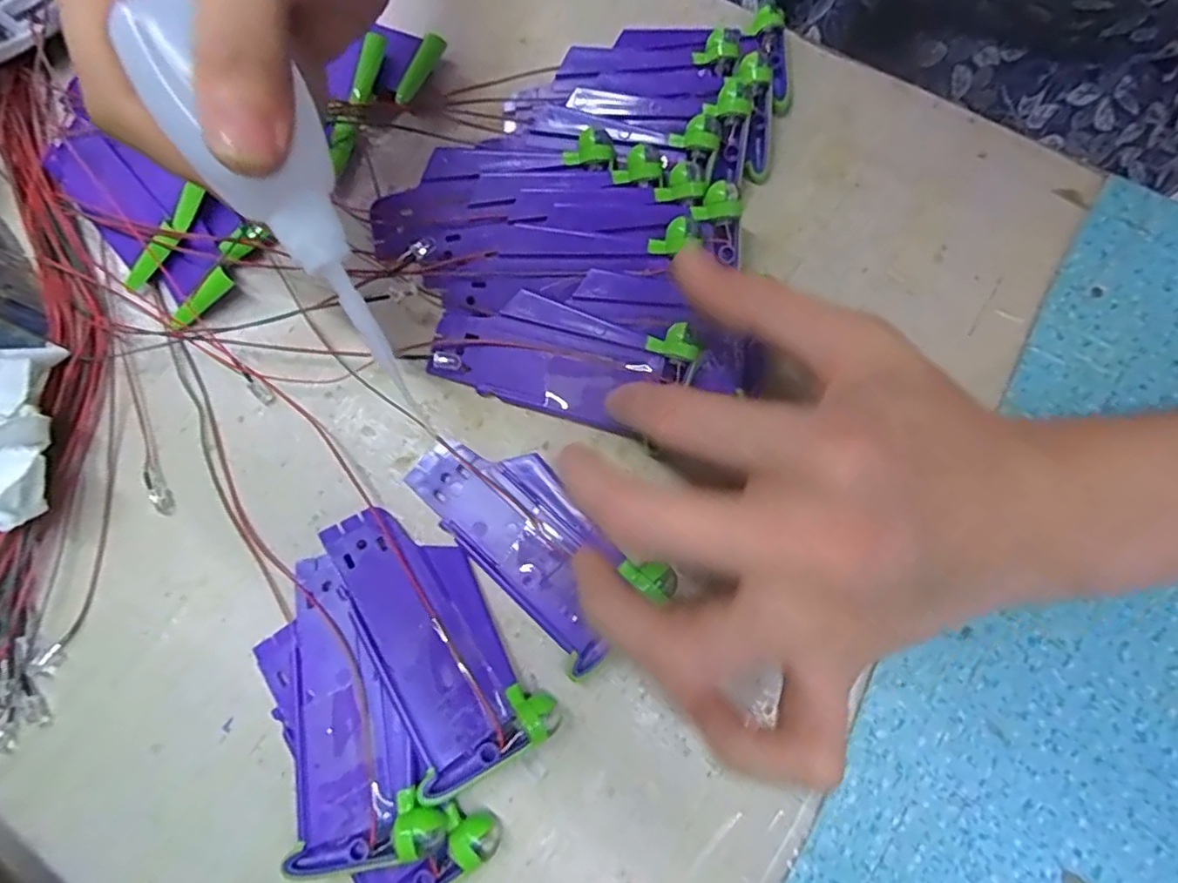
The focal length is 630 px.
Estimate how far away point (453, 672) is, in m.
0.19
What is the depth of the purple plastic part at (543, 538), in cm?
20.8
